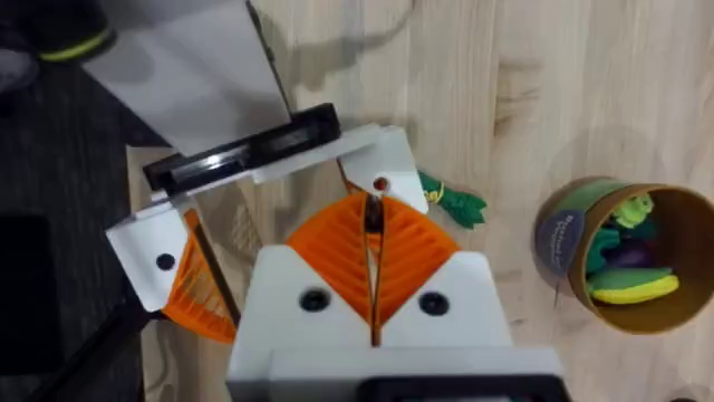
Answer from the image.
the yellow bucket at (627,256) depth value: 41.2 cm
the green vegetable at (452,199) observed depth: 40.6 cm
pixel (59,199) observed depth: 116.1 cm
closer: pixel (83,97) or pixel (233,156): pixel (233,156)
estimated 3D distance, the green vegetable at (452,199) to the yellow bucket at (627,256): 18.8 cm
camera range to pixel (253,326): 12.7 cm
farther item, pixel (87,233) vs pixel (102,333): pixel (87,233)
